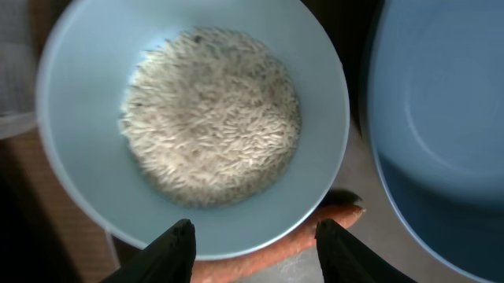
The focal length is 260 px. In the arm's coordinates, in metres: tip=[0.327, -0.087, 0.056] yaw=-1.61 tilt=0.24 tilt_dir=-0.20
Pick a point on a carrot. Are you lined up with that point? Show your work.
Carrot: pixel (216, 271)
Spot straight below the gripper: (249, 187)
Error right in the picture: about -0.018 m
Error up in the picture: about -0.049 m
Picture right, in the arm's axes = (cos(yaw), sin(yaw)) = (cos(-1.61), sin(-1.61)) = (-0.039, -0.999)
Picture up, in the arm's axes = (-sin(yaw), cos(yaw)) = (0.999, -0.039)
Move = error right * picture right + error up * picture up = -0.018 * (-0.039, -0.999) + (-0.049) * (0.999, -0.039) = (-0.048, 0.020) m
New position = tip + move = (0.327, -0.087) + (-0.048, 0.020) = (0.279, -0.067) m
Length of the move = sqrt((-0.048)^2 + 0.020^2) = 0.052 m
Lined up (within 0.02 m)? 0.052 >= 0.02, so no
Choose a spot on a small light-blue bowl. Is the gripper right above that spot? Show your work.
Small light-blue bowl: pixel (107, 30)
Spot straight below the gripper: (249, 187)
Error right in the picture: about -0.058 m
Error up in the picture: about 0.075 m
Picture right, in the arm's axes = (cos(yaw), sin(yaw)) = (cos(-1.61), sin(-1.61)) = (-0.039, -0.999)
Picture up, in the arm's axes = (-sin(yaw), cos(yaw)) = (0.999, -0.039)
Move = error right * picture right + error up * picture up = -0.058 * (-0.039, -0.999) + 0.075 * (0.999, -0.039) = (0.077, 0.055) m
New position = tip + move = (0.327, -0.087) + (0.077, 0.055) = (0.404, -0.032) m
Length of the move = sqrt(0.077^2 + 0.055^2) = 0.095 m
Lined up (within 0.02 m)? 0.095 >= 0.02, so no
